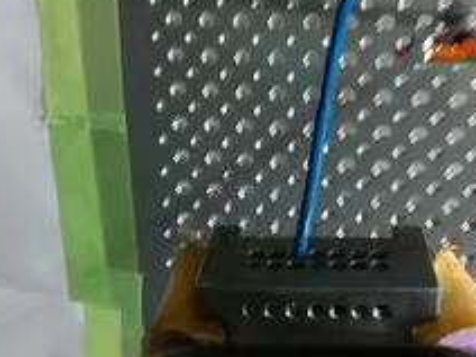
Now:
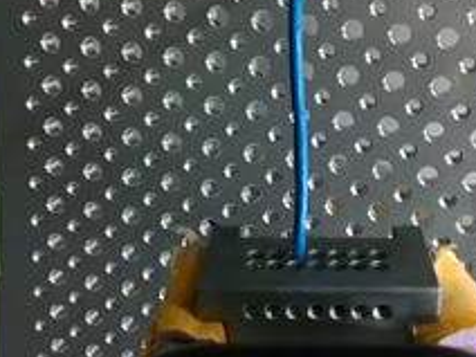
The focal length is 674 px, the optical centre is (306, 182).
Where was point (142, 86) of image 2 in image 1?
[254, 184]
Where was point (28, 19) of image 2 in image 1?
[163, 139]
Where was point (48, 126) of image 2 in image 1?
[180, 219]
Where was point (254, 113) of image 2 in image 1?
[344, 200]
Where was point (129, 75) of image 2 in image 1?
[243, 177]
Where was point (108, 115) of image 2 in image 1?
[228, 208]
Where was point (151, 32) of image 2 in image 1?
[260, 144]
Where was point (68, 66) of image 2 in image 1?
[195, 172]
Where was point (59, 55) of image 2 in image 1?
[188, 165]
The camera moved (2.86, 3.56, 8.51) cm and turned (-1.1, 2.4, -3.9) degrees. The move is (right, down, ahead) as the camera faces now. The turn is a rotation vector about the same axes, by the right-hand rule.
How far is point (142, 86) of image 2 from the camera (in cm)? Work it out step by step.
Match in image 1: (254, 184)
Lens distortion: small
With the camera's turn undone = (254, 184) rotated by (1.1, -2.4, 3.9) degrees = (226, 167)
Parallax in x = 226 - 142 = 84 px
Pixels from centre = 226 - 306 = -80 px
Depth = (focal length * move right - pixels from centre * move ahead) / parallax = (674 * 2.86 - (-80) * 8.51) / 84 = (1927.64 - (-680.8)) / 84 = 2608.44 / 84 = 31.1 cm
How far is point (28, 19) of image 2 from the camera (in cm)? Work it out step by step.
Match in image 1: (163, 139)
Lens distortion: small
With the camera's turn undone = (163, 139) rotated by (1.1, -2.4, 3.9) degrees = (137, 115)
Parallax in x = 137 - 28 = 109 px
Pixels from centre = 137 - 306 = -169 px
Depth = (focal length * move right - pixels from centre * move ahead) / parallax = (674 * 2.86 - (-169) * 8.51) / 109 = (1927.64 - (-1438.19)) / 109 = 3365.83 / 109 = 30.9 cm
